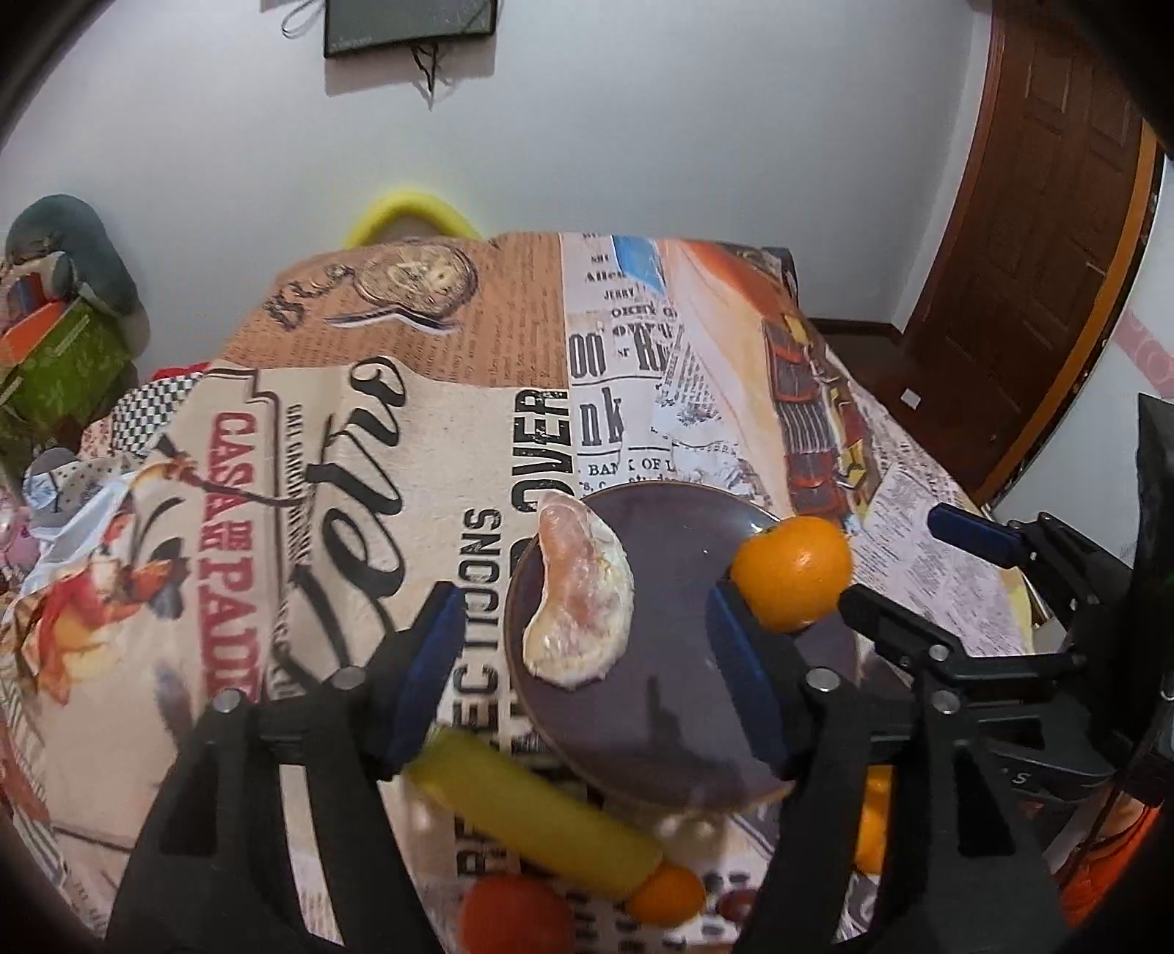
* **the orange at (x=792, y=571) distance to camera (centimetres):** 19.5
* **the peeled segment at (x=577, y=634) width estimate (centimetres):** 4.4
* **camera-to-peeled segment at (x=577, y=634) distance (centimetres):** 19.4
